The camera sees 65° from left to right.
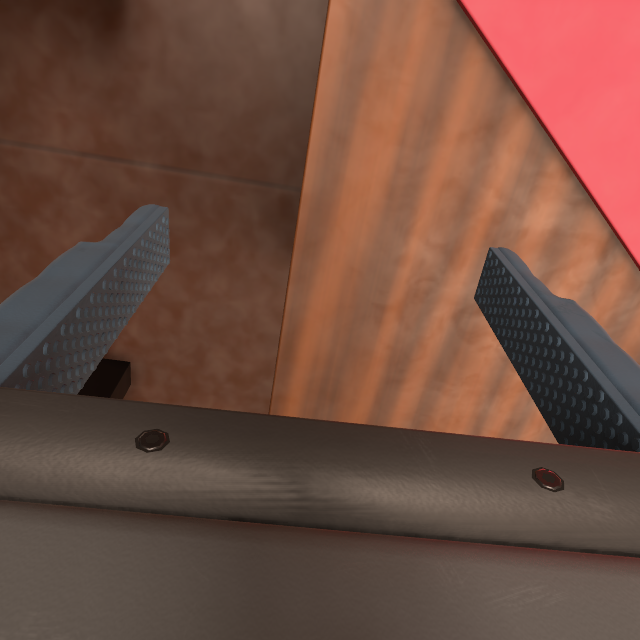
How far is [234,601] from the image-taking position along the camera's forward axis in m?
0.052

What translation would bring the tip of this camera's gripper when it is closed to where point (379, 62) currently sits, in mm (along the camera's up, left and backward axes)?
(157, -39, -152)

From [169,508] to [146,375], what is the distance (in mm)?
1062

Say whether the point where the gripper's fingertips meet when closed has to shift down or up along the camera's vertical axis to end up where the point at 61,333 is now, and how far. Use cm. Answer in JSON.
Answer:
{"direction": "down", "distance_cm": 3.0}

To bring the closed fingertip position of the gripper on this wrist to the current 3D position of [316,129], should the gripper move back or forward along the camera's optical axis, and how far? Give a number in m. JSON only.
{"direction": "forward", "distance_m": 0.174}

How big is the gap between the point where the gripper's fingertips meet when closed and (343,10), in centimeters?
23.0

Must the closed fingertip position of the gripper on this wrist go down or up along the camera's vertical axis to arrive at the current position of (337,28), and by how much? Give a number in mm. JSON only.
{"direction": "up", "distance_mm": 176}

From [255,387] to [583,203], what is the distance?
79.4cm

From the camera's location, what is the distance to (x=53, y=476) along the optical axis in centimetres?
6.4

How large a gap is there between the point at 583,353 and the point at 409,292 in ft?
1.034

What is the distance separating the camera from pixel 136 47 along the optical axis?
0.766 metres

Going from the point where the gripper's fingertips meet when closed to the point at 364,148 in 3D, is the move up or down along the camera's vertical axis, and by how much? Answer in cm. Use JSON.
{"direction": "up", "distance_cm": 10.6}

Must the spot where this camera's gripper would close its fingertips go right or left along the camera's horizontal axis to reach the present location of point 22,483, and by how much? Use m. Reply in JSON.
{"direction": "left", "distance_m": 0.040}

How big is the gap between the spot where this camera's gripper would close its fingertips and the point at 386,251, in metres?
0.230

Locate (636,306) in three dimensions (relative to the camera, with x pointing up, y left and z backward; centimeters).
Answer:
(1.2, -28.8, -45.5)

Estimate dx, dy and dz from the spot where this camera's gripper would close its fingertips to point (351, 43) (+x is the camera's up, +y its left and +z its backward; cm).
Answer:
(16.8, -1.9, -14.6)

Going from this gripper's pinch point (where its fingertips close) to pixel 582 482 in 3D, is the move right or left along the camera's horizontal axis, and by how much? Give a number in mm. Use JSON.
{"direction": "right", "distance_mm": 36}

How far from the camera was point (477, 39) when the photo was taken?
35.2cm

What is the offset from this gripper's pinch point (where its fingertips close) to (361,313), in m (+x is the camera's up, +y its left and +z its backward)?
(-0.021, -0.035, -0.251)

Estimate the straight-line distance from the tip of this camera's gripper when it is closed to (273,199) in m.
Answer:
0.704
